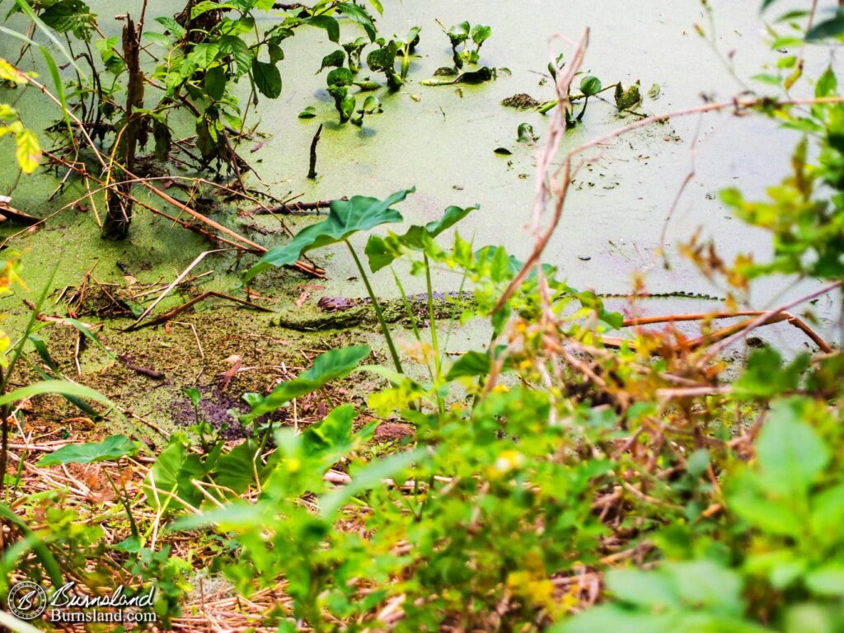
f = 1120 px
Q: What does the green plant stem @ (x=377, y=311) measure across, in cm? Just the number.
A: 1.1
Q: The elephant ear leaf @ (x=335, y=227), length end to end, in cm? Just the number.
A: 54.7
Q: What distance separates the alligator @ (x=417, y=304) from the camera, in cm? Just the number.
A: 413.6
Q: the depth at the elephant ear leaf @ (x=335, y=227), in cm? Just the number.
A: 330.7
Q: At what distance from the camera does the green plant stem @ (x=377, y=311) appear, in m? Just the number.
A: 3.157
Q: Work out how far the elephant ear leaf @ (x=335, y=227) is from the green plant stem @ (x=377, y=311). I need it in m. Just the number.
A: 0.317
